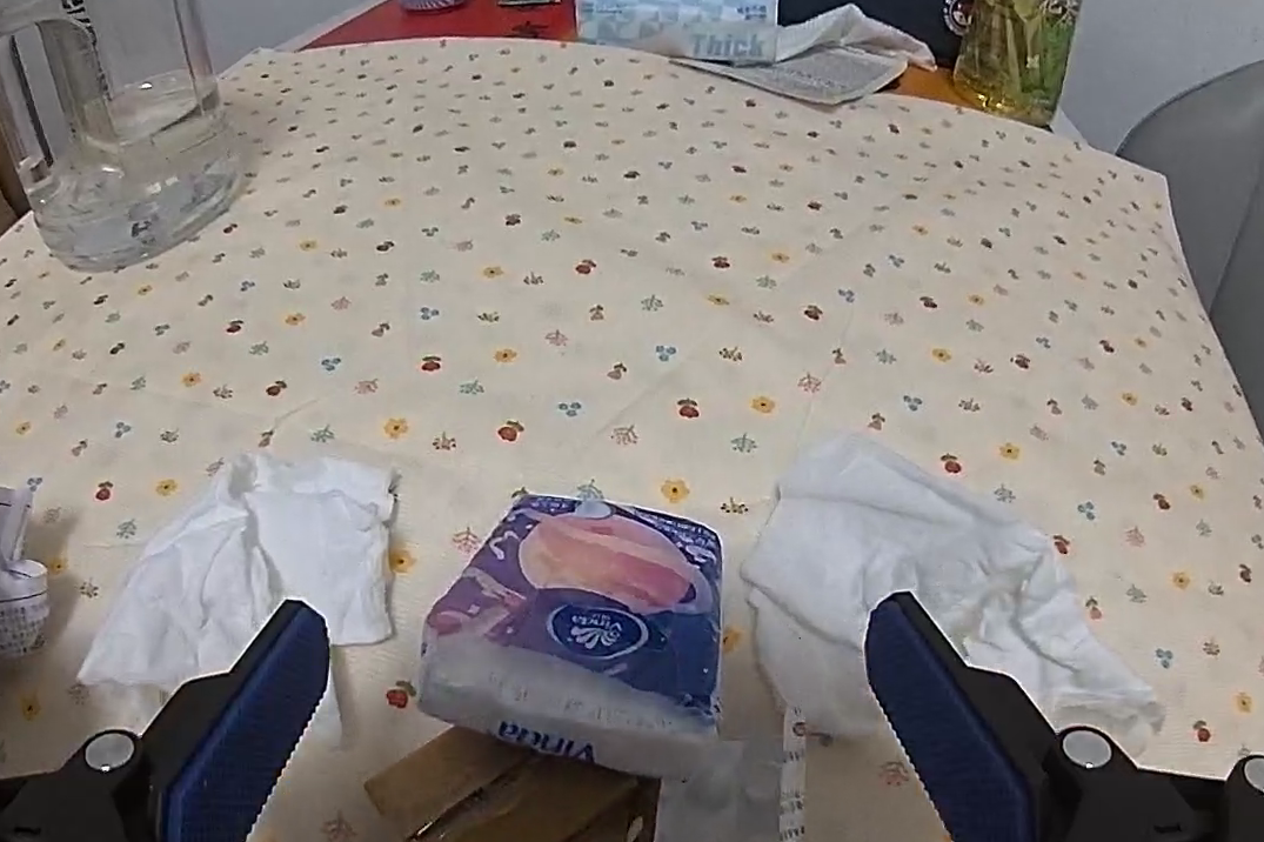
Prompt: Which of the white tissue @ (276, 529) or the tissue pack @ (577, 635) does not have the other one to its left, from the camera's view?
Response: the white tissue

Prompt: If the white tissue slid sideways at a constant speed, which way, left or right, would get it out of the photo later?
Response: right

